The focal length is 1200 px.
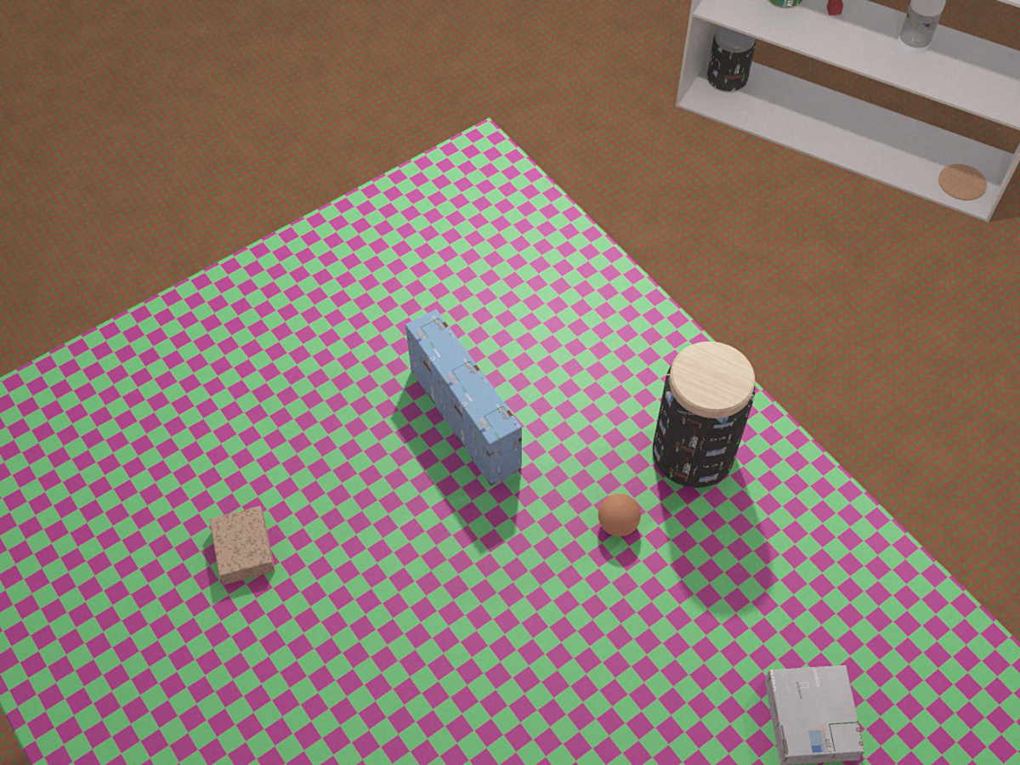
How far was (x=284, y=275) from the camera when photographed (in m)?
1.39

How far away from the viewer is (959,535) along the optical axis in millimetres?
1977

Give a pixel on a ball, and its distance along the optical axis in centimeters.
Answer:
(619, 514), 118.1 centimeters

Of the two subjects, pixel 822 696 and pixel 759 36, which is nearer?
pixel 822 696

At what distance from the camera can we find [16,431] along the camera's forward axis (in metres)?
1.28

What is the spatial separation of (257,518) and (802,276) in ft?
4.52

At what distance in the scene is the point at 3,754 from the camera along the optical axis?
1.79 meters

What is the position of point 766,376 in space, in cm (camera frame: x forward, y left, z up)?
(214.6, -45.8, 1.1)

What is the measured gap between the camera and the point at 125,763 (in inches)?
42.98

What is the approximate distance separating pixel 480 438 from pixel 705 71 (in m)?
1.61

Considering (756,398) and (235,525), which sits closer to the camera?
(235,525)

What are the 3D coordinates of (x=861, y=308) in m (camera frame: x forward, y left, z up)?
(2.227, -0.652, 0.138)

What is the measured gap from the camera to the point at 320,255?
1.41 m

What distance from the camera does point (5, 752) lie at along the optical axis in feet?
5.87

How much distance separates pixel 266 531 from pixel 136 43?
1.76 metres

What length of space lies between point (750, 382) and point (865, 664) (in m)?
0.29

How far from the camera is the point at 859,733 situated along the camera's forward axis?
1.08 m

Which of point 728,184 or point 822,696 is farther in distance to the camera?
point 728,184
